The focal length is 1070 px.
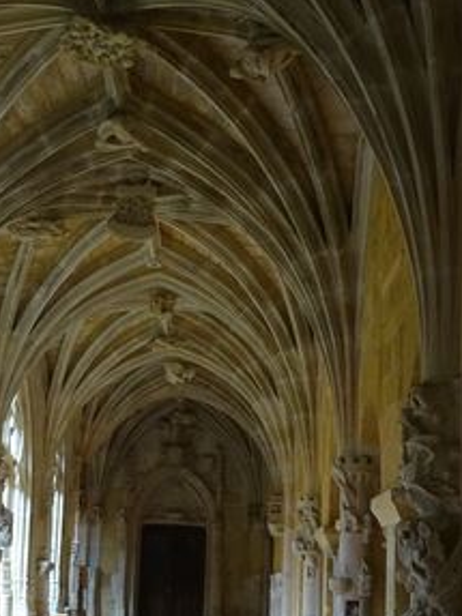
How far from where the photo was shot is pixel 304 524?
13788 millimetres

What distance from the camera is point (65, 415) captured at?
1936cm

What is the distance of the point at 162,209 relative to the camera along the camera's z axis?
12.6m

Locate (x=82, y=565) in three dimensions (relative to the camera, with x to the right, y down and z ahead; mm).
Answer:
(-3520, 6159, 24882)

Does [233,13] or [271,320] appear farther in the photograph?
[271,320]

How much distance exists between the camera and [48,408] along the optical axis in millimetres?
18513

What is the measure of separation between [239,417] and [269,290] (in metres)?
11.5

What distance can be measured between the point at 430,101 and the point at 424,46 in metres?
0.28

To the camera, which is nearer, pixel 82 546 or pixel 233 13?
pixel 233 13

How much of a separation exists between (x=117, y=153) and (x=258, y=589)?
2038cm

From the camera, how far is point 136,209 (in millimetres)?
12339

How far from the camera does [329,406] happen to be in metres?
12.5

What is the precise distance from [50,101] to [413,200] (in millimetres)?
5113

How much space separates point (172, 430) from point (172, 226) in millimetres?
15945

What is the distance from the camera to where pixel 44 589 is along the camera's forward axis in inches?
717

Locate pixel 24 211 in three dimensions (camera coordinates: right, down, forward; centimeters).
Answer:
(-212, -99, 1104)

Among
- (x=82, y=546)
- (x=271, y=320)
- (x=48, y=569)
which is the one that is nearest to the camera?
(x=271, y=320)

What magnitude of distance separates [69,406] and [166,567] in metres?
12.7

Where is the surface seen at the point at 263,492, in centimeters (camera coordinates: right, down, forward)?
(89, 507, 2917)

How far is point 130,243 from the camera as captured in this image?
14.5 meters

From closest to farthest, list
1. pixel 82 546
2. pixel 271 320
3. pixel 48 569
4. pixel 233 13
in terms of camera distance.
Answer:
1. pixel 233 13
2. pixel 271 320
3. pixel 48 569
4. pixel 82 546

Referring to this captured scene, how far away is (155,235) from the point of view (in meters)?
13.5
